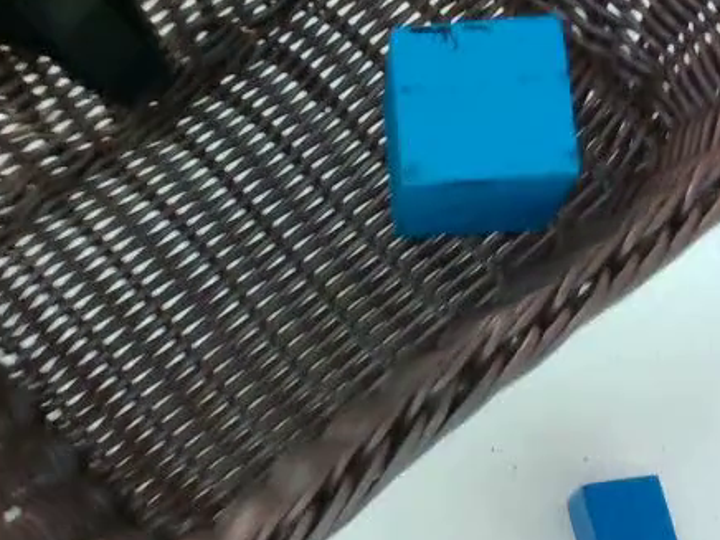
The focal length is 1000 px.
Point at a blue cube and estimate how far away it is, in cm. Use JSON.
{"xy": [621, 521], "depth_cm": 37.1}
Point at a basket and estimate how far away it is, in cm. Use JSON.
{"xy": [141, 344], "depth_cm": 41.7}
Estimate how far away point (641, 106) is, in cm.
40.2
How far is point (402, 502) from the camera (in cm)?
40.7
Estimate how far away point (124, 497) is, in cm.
39.1
